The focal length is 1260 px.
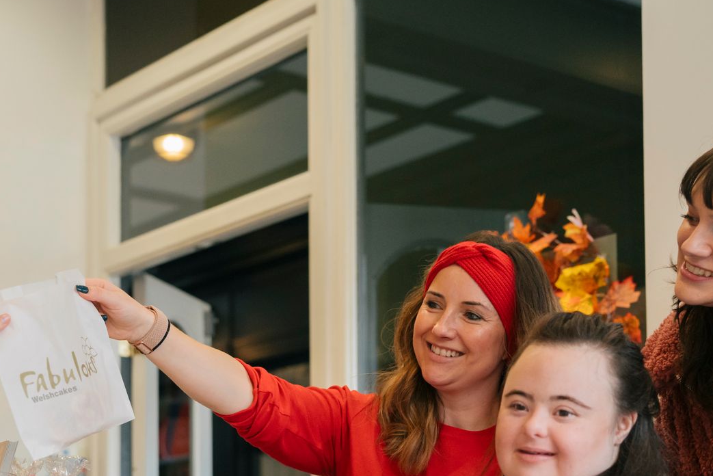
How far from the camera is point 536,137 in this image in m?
3.25

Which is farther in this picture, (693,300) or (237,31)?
(237,31)

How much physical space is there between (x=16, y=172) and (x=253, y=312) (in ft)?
3.38

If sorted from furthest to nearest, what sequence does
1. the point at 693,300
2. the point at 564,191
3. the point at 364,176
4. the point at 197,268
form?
the point at 197,268 > the point at 364,176 > the point at 564,191 > the point at 693,300

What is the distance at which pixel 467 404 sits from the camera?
7.05 ft

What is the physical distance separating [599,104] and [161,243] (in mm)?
1821

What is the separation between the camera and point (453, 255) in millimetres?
2181

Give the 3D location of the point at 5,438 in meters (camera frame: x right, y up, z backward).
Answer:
(-1.24, -0.71, -4.36)

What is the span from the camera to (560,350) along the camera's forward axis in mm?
1572

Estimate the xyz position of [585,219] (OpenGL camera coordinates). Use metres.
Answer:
(0.54, 0.04, -3.03)

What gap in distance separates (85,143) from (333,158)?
1.41m

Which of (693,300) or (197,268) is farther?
(197,268)

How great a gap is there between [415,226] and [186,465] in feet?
4.73

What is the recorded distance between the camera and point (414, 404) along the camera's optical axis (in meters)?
2.17

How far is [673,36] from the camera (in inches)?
102

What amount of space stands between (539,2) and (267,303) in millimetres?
1543

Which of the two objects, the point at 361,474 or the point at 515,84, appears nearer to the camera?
the point at 361,474

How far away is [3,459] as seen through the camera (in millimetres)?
2143

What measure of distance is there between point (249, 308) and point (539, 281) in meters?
2.37

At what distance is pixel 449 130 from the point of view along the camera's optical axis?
3.50m

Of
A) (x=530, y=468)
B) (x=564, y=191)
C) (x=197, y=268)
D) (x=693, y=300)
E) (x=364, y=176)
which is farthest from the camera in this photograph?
(x=197, y=268)

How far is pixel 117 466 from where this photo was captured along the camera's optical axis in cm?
450

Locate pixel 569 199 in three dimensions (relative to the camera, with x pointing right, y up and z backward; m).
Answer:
(0.51, 0.09, -3.10)
